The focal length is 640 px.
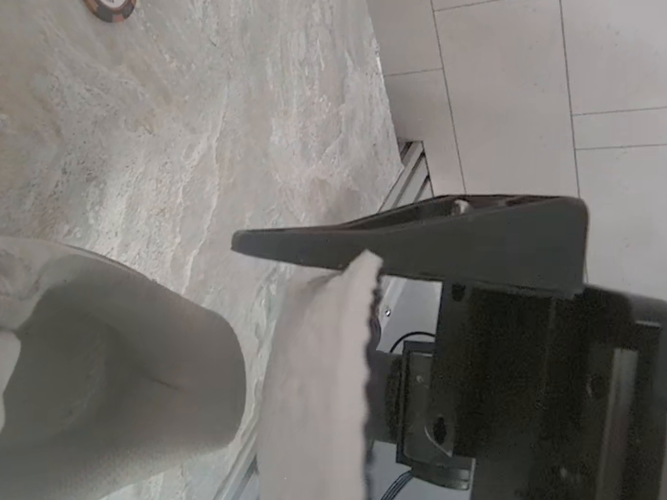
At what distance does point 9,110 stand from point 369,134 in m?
0.395

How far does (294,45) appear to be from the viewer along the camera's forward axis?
486 millimetres

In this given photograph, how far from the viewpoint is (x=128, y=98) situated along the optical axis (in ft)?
1.094

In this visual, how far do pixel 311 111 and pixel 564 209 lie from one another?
0.383 m

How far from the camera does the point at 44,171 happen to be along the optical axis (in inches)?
11.45

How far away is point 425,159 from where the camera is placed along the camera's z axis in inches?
29.56

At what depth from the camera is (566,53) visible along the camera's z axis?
0.626m

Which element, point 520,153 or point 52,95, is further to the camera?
point 520,153

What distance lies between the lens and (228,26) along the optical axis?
1.344 ft

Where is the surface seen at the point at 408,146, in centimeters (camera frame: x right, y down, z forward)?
(8.6, -11.6, 75.1)

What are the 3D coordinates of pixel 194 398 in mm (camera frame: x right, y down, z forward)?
(-51, 49, 238)

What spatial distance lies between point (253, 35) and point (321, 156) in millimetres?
126

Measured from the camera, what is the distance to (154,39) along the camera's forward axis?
34.9 centimetres

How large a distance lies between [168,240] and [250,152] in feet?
0.324

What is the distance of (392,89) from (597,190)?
0.790 ft

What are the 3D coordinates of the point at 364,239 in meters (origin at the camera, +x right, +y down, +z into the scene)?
(0.006, -0.003, 0.140)

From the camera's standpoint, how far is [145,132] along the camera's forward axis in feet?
1.141

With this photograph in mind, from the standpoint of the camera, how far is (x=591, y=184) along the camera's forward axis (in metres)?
0.696

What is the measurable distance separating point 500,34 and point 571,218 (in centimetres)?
53.8
